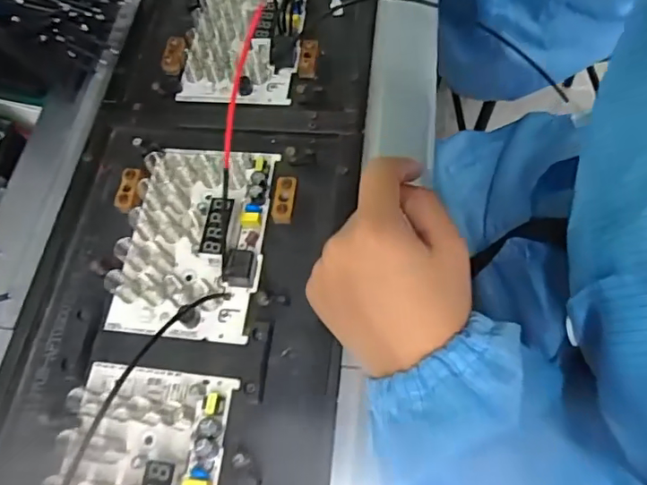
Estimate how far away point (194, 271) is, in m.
0.339
